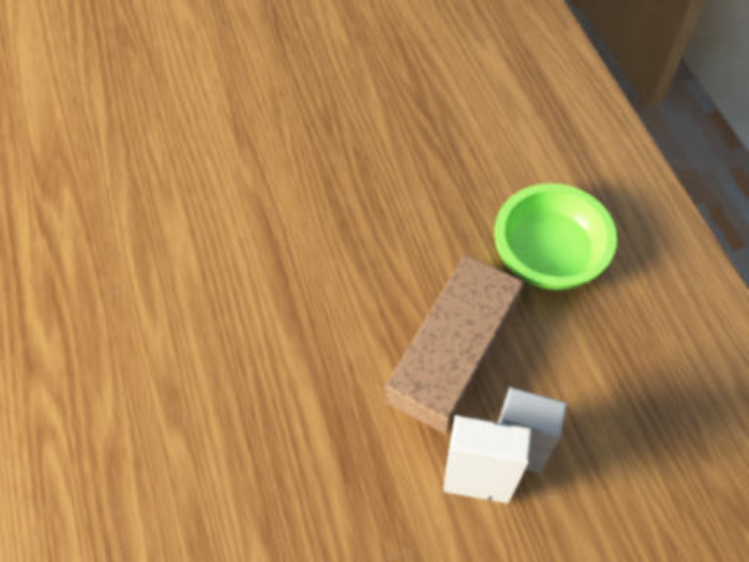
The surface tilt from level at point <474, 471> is 90°.
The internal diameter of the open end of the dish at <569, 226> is 5cm.
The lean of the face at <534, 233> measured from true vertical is 90°.
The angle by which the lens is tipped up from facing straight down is 29°.
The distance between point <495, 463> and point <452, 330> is 8cm.
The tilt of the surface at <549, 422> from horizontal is 0°.
